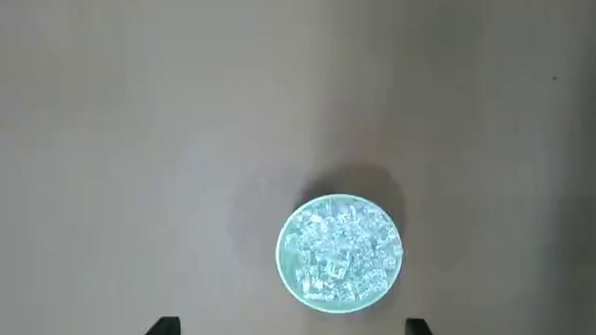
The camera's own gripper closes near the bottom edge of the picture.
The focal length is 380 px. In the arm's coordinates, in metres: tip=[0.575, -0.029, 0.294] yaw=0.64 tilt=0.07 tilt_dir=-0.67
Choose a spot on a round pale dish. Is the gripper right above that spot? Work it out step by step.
Round pale dish: pixel (341, 251)
Spot straight below the gripper: (307, 203)
Error right in the image ≈ 0.037 m
Error up in the image ≈ -0.056 m
Image right, in the arm's axes = (cos(yaw), sin(yaw)) = (cos(0.64), sin(0.64)) = (0.802, 0.597)
Image up, in the arm's axes = (-sin(yaw), cos(yaw)) = (-0.597, 0.802)
Move = error right × image right + error up × image up = 0.037 × (0.802, 0.597) + (-0.056) × (-0.597, 0.802) = (0.063, -0.023) m
Target = tip + move = (0.575, -0.029) + (0.063, -0.023) = (0.638, -0.052) m
Distance to move = √(0.063² + (-0.023)²) = 0.067 m
Lined up (within 0.02 m)? 0.067 ≥ 0.02, so no
